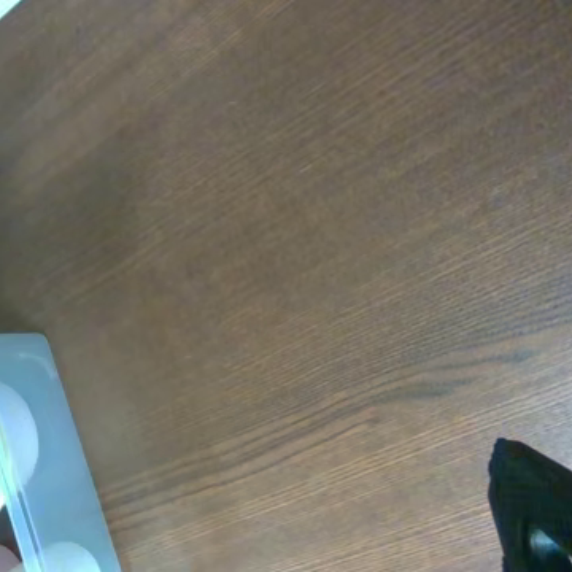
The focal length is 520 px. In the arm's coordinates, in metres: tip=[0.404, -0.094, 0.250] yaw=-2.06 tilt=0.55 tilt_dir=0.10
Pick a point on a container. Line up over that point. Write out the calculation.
Container: pixel (40, 420)
Where the gripper would land: (347, 345)
Offset right in the image ≈ -0.212 m
Offset up in the image ≈ -0.057 m
Image right, in the arm's axes = (cos(yaw), sin(yaw)) = (cos(-2.06), sin(-2.06)) = (-0.470, -0.883)
Image up, in the arm's axes = (-sin(yaw), cos(yaw)) = (0.883, -0.470)
Move = offset right × image right + offset up × image up = -0.212 × (-0.470, -0.883) + (-0.057) × (0.883, -0.470) = (0.049, 0.214) m
New position = tip + move = (0.404, -0.094) + (0.049, 0.214) = (0.453, 0.120) m
Length of the move = √(0.049² + 0.214²) = 0.220 m
Lined up already (within 0.02 m)? 0.220 ≥ 0.02, so no
